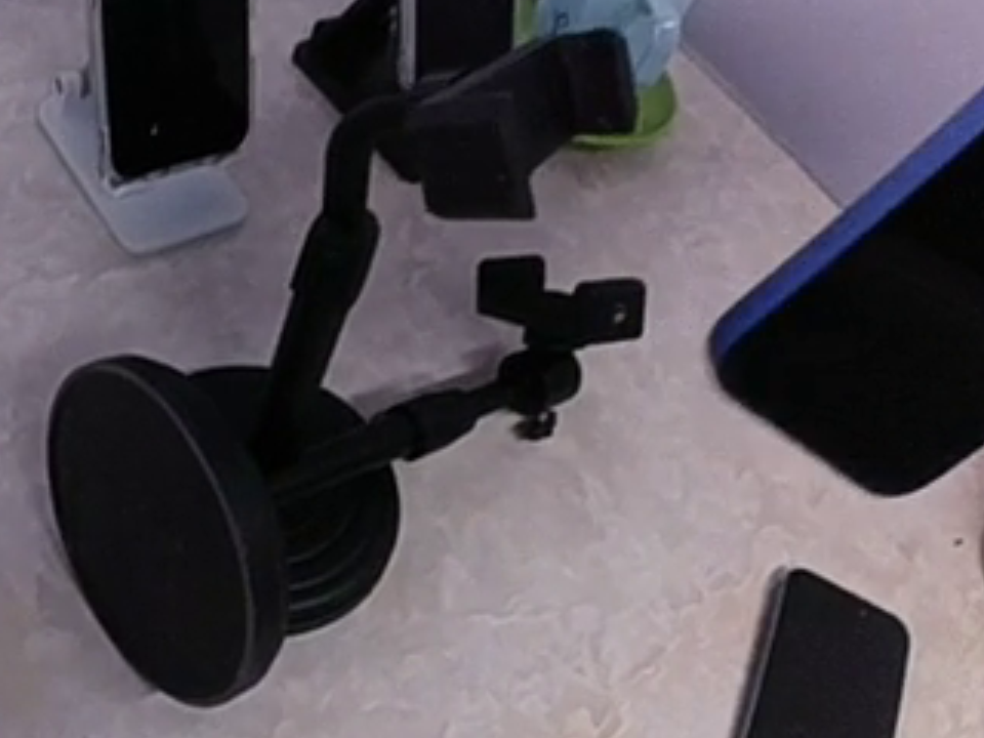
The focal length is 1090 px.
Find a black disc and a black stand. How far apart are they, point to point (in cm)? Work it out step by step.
Black disc: pixel (167, 515), depth ≈ 31.0 cm
Black stand: pixel (229, 502), depth ≈ 28.7 cm
Offset in the image plane ≈ 2.2 cm
Depth offset = 31.0 - 28.7 = 2.3 cm
Distance = √(offset in the image plane² + depth offset²) = √(2.2² + 2.3²) = 3.2 cm
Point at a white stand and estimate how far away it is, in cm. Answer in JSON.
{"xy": [167, 210], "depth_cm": 49.0}
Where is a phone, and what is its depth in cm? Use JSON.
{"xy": [822, 702], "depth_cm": 40.3}
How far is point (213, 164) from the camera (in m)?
0.48
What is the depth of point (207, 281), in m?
0.48
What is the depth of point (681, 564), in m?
0.44
